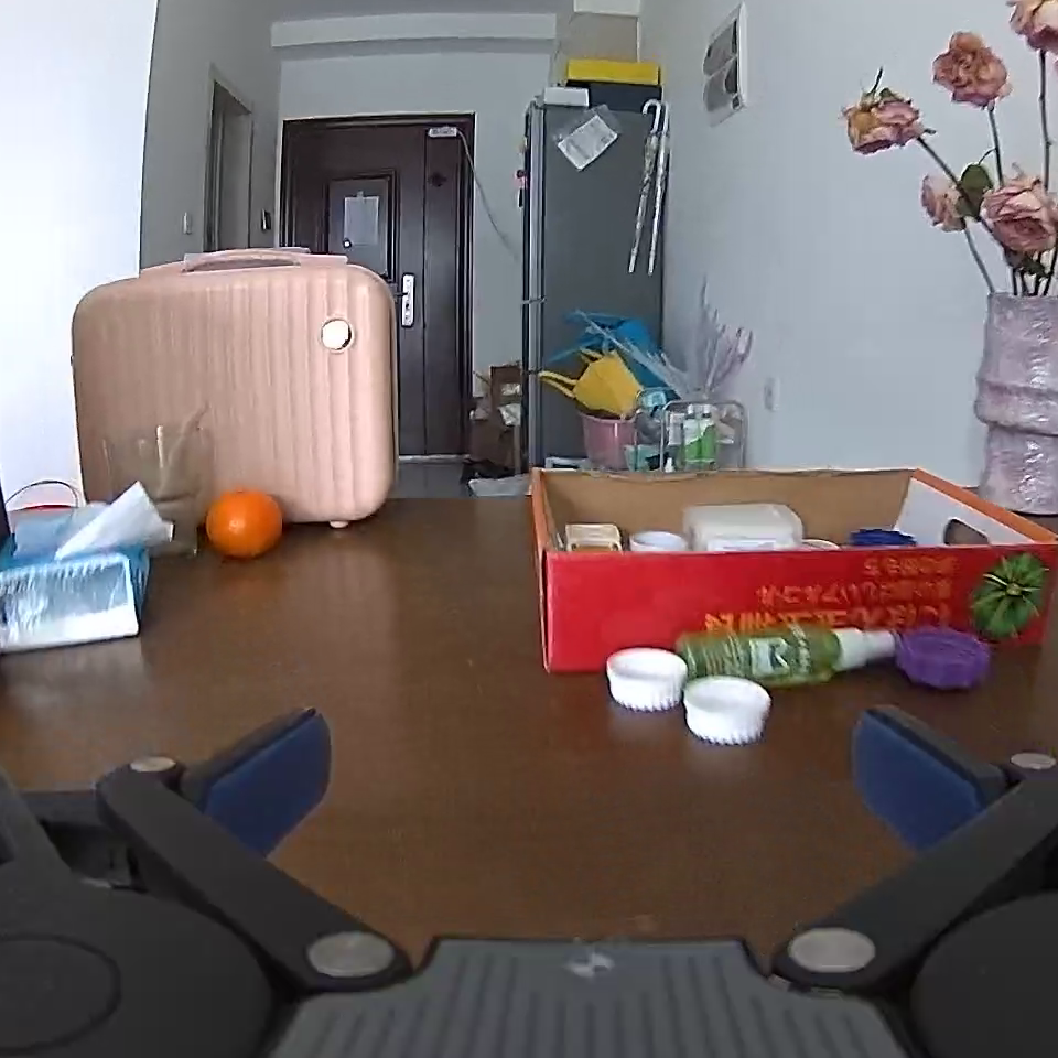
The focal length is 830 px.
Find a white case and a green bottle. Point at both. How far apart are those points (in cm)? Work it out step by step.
White case: pixel (740, 528), depth ≈ 60.2 cm
Green bottle: pixel (781, 654), depth ≈ 41.0 cm
Offset across the image ≈ 6.2 cm
Depth offset = 60.2 − 41.0 = 19.2 cm
Distance = √(offset across the image² + depth offset²) = √(6.2² + 19.2²) = 20.2 cm
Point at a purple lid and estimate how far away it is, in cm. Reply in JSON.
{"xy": [942, 657], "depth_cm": 40.8}
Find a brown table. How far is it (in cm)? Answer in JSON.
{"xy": [402, 657], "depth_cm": 45.2}
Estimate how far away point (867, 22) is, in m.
1.426
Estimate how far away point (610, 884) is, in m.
0.268
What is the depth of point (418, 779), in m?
0.331
